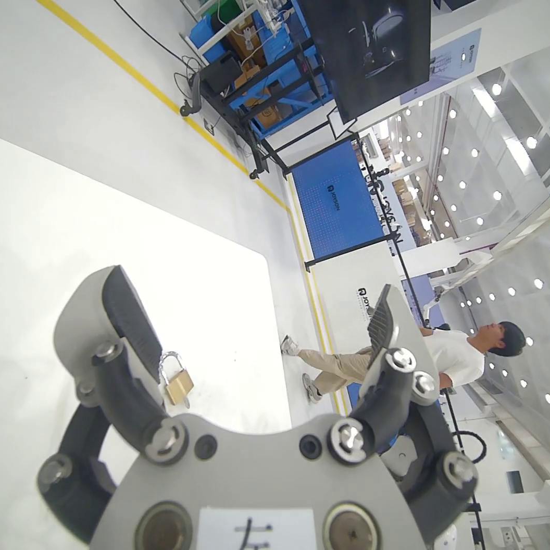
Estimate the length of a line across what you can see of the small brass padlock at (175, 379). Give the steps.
Physical size ≈ 4.1 cm
Opposite edges: (165, 385), (188, 374)
Size in the image = √((188 - 165)² + (385 - 374)²) = 25 px
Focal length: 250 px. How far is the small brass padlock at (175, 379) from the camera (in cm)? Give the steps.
Depth = focal length × physical size / size in the image = 250 × 4.1 / 25 = 41.0 cm
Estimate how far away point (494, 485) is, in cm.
406.2
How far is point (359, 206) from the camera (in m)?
3.21
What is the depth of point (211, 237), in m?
0.57
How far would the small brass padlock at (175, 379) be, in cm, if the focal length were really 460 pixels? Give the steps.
Depth = focal length × physical size / size in the image = 460 × 4.1 / 25 = 75.4 cm
